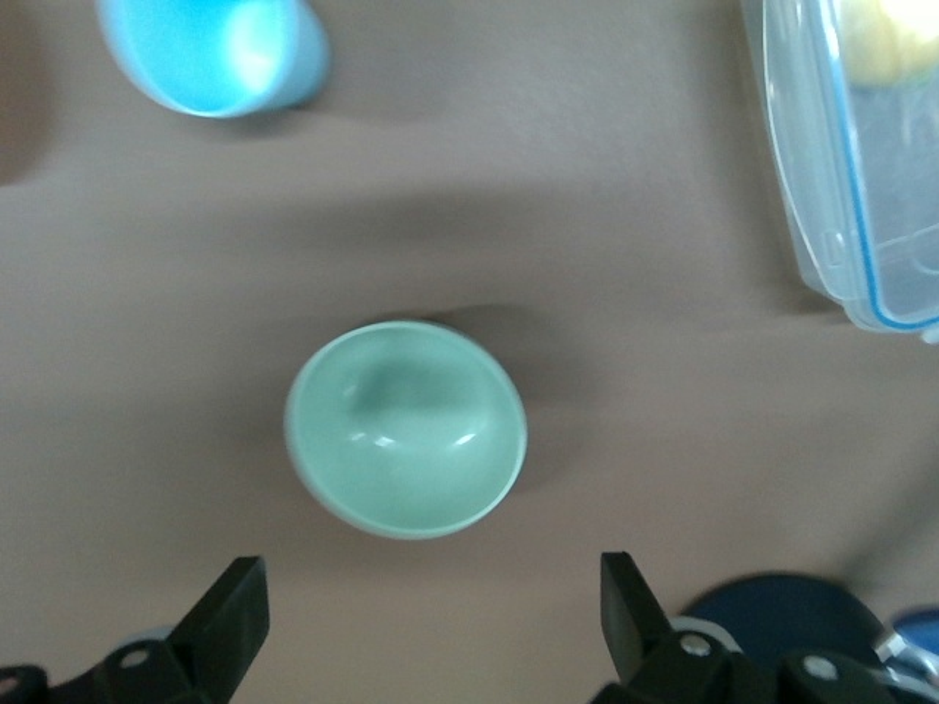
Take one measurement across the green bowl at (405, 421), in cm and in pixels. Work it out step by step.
Physical size ≈ 14.0 cm
Edge pixels: (286, 429), (525, 429)
Size in pixels = 525 - 286 = 239 px
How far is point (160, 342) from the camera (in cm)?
36.8
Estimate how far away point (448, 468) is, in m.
0.369
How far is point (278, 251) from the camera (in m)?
0.343
